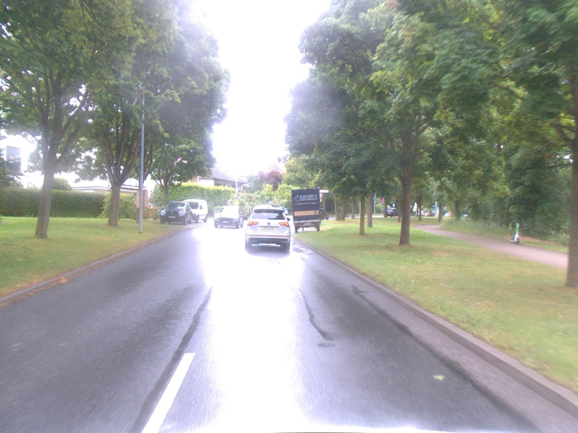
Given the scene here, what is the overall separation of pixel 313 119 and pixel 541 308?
54.1ft

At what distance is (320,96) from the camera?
64.3 ft

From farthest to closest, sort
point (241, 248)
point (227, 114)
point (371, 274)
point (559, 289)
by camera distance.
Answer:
point (227, 114)
point (241, 248)
point (371, 274)
point (559, 289)

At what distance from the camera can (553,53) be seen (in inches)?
319

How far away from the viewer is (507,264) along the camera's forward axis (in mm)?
16421

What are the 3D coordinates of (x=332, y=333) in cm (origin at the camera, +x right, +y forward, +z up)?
(57, 757, -145)

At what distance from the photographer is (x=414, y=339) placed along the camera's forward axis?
7181mm

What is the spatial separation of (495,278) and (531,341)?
6.55 metres

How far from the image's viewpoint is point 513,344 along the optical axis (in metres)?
6.20

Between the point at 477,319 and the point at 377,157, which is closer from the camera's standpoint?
the point at 477,319

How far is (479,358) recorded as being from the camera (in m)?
6.25

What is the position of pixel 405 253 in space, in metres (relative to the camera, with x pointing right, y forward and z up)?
(3.76, 18.70, -1.15)

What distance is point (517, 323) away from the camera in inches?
279

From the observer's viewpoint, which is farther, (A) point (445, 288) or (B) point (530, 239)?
(B) point (530, 239)

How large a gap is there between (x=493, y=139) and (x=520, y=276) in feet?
28.9

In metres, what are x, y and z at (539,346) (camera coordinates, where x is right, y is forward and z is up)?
(2.56, 5.85, -1.27)

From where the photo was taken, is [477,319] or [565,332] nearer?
[565,332]

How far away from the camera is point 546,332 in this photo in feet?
21.8

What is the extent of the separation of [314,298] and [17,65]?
6370 millimetres

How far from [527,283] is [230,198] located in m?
59.2

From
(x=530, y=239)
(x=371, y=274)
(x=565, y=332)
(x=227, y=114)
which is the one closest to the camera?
(x=565, y=332)

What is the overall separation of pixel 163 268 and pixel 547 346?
456 inches

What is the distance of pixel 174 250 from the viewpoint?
21.9m
